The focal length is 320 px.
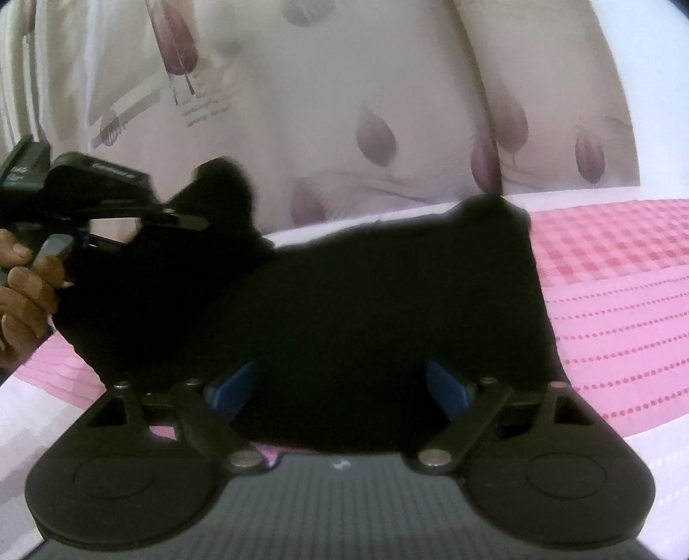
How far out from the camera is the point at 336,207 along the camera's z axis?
1.581ft

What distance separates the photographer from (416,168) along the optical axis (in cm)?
42.1

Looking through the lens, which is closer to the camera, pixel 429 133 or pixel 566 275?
pixel 566 275

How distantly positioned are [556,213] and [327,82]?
1.123ft

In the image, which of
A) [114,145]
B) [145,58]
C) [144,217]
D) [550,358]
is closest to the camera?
[550,358]

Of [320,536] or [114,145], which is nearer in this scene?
[320,536]

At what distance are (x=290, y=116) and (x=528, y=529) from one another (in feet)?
1.60

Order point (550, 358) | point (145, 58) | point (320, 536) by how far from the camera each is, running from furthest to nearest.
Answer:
point (145, 58), point (550, 358), point (320, 536)

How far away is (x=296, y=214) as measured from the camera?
501mm

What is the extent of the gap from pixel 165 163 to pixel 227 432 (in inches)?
23.23

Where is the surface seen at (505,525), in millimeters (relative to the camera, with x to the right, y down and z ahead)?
(26, 38, 35)

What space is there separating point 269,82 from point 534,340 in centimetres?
45.7

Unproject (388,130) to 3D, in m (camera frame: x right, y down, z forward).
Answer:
(0.064, -0.212, 0.403)

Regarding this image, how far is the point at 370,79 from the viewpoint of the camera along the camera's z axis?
36.7 cm

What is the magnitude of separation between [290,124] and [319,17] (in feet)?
0.56

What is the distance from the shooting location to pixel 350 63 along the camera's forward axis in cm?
35.9

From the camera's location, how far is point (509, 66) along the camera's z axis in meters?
0.28

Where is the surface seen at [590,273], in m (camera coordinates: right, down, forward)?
(0.199, -0.008, 0.200)

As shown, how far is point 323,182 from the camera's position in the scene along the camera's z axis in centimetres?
46.5

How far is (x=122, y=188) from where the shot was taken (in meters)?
0.19

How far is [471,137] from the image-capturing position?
37.6 cm

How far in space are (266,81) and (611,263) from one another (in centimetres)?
48.0

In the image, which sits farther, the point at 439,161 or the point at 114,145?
the point at 114,145
